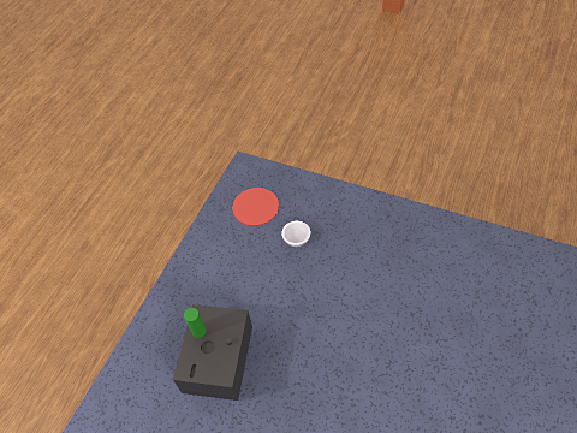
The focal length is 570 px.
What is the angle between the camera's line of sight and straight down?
36 degrees
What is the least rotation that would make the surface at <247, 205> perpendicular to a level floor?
90 degrees
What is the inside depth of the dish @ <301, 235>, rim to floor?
1.6 centimeters
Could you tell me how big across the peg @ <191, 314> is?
2.5 centimeters
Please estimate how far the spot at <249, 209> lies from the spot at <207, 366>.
38.9 centimeters
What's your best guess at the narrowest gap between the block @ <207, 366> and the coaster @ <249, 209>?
23.1 centimeters
